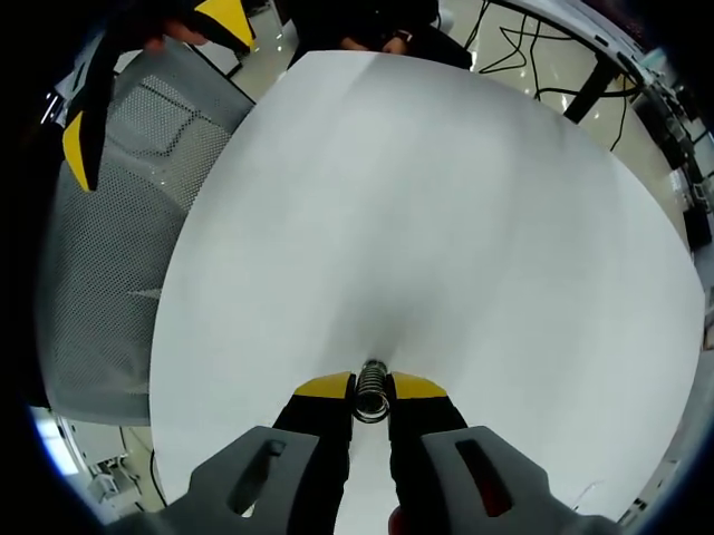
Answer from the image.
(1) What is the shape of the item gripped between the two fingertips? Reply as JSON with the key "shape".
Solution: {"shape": "coil"}
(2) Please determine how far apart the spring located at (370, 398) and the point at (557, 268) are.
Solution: 0.173m
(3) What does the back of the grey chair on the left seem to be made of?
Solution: It seems to be made of a grey mesh fabric.
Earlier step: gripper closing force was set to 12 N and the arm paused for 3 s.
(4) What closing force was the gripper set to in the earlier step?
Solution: The gripper closing force was set to 12 N.
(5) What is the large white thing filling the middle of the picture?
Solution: A white tabletop
